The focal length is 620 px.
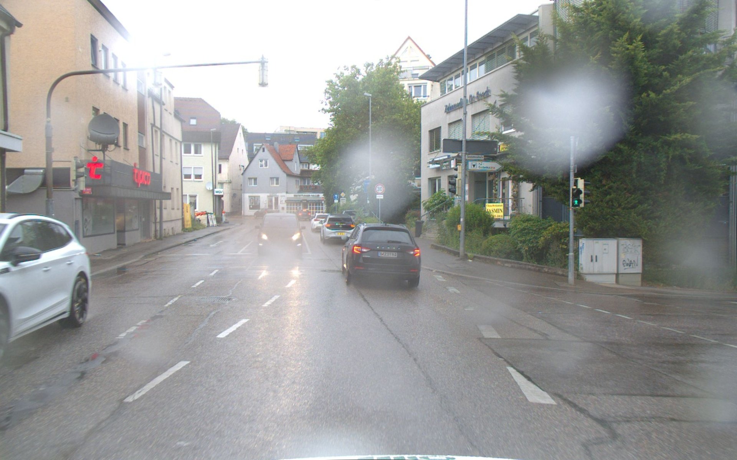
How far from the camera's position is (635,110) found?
19.4 meters

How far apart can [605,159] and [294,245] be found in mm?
12053

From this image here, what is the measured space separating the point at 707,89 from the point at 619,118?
2653 mm

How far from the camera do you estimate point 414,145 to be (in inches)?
2010

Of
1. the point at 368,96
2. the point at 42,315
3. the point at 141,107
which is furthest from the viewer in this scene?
the point at 368,96

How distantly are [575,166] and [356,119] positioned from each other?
3902 centimetres

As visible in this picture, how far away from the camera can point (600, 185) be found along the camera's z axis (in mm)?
20870

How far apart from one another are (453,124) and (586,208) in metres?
18.9

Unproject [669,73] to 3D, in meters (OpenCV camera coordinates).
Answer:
(8.90, -4.39, 18.68)

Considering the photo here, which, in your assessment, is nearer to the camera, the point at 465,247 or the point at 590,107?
the point at 590,107

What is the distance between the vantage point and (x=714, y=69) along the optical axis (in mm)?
18228

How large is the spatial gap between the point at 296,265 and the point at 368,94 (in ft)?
99.6

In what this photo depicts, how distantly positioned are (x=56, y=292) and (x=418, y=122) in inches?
1772

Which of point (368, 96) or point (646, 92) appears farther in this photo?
point (368, 96)

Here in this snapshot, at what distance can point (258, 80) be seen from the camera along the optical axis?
781 inches

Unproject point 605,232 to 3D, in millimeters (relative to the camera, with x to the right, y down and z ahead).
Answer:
(7846, 214, 21103)

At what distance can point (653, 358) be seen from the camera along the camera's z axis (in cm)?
793

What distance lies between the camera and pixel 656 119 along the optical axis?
20447 mm

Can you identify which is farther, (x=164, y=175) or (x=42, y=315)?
(x=164, y=175)

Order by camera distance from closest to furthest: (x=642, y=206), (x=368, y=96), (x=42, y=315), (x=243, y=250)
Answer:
(x=42, y=315)
(x=642, y=206)
(x=243, y=250)
(x=368, y=96)

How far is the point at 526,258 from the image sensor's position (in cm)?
2536

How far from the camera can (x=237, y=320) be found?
31.2 ft

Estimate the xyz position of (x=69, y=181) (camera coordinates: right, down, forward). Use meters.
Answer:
(-11.16, -1.58, 22.68)
